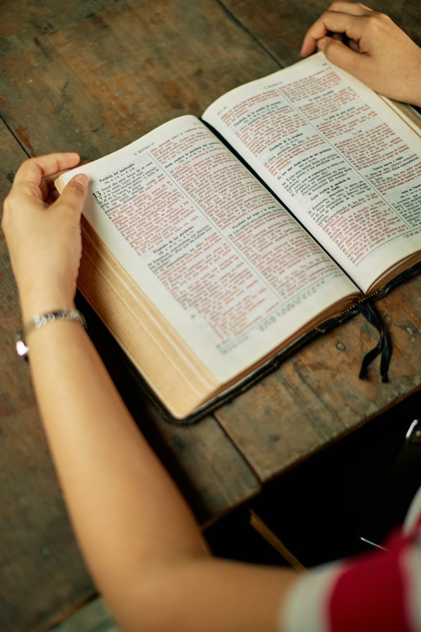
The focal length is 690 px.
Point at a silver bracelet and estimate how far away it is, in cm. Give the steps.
Pixel: (42, 322)
Edge pixels: (16, 341), (77, 310)
Size in pixels = √((77 − 16)² + (341 − 310)²) = 68 px
True size ≈ 5.0 cm
Distance from the camera = focal length × true size ÷ size in pixels = 690 × 5.0 ÷ 68 = 50.7 cm
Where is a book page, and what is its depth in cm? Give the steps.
Pixel: (208, 245)
Edge pixels: (117, 151), (294, 328)
Size in pixels = √((294 − 117)² + (328 − 151)²) = 250 px
True size ≈ 19.8 cm
Distance from the camera = focal length × true size ÷ size in pixels = 690 × 19.8 ÷ 250 = 54.6 cm
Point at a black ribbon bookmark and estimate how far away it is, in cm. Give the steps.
Pixel: (379, 346)
Edge pixels: (367, 301), (382, 381)
Size in pixels = √((382 − 367)² + (381 − 301)²) = 81 px
True size ≈ 6.4 cm
Distance from the camera = focal length × true size ÷ size in pixels = 690 × 6.4 ÷ 81 = 54.5 cm
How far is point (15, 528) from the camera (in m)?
0.483
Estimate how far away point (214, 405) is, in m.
0.522
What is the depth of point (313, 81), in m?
0.649
